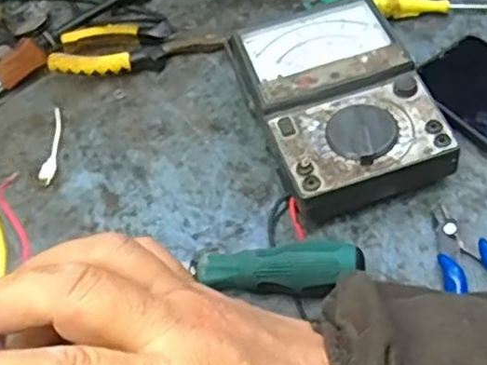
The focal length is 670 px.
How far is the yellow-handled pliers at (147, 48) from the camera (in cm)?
55.3
